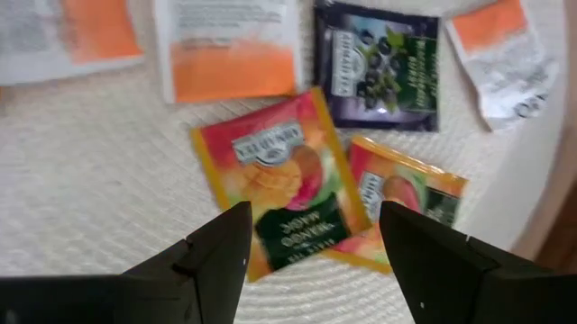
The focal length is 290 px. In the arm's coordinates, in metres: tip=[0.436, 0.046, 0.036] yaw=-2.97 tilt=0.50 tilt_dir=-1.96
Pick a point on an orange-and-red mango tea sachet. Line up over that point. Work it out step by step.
Orange-and-red mango tea sachet: pixel (274, 180)
Going straight down, the gripper lands at: (295, 205)
Gap right in the image ≈ -0.010 m
Gap up in the image ≈ 0.012 m
Image right, in the arm's axes = (cos(yaw), sin(yaw)) = (cos(-2.97), sin(-2.97)) = (-0.985, -0.171)
Image up, in the arm's axes = (-sin(yaw), cos(yaw)) = (0.171, -0.985)
Move = gap right · image right + gap up · image up = -0.010 · (-0.985, -0.171) + 0.012 · (0.171, -0.985) = (0.012, -0.010) m
Target = tip + move = (0.436, 0.046) + (0.012, -0.010) = (0.448, 0.036) m
Distance to move = √(0.012² + (-0.010)²) = 0.016 m
Lined up already (within 0.02 m)? 0.016 < 0.02, so yes
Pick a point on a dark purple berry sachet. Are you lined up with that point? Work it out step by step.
Dark purple berry sachet: pixel (379, 67)
Going straight down, the gripper lands at: (295, 205)
Gap right in the image ≈ 0.047 m
Gap up in the image ≈ 0.074 m
Image right, in the arm's axes = (cos(yaw), sin(yaw)) = (cos(-2.97), sin(-2.97)) = (-0.985, -0.171)
Image up, in the arm's axes = (-sin(yaw), cos(yaw)) = (0.171, -0.985)
Move = gap right · image right + gap up · image up = 0.047 · (-0.985, -0.171) + 0.074 · (0.171, -0.985) = (-0.034, -0.081) m
Target = tip + move = (0.436, 0.046) + (-0.034, -0.081) = (0.402, -0.035) m
Distance to move = √((-0.034)² + (-0.081)²) = 0.088 m
Lined up (within 0.02 m)? 0.088 ≥ 0.02, so no
